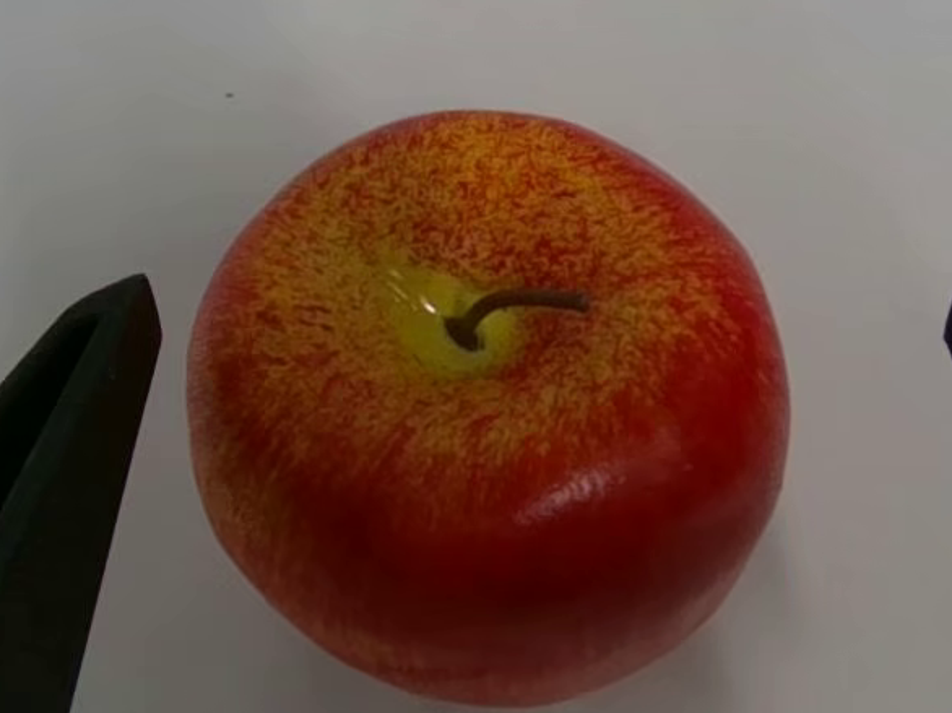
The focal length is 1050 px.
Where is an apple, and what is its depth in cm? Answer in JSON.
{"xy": [489, 406], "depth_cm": 12.0}
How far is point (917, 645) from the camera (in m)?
0.179
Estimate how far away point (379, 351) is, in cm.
12.5
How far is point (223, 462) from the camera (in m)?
0.126
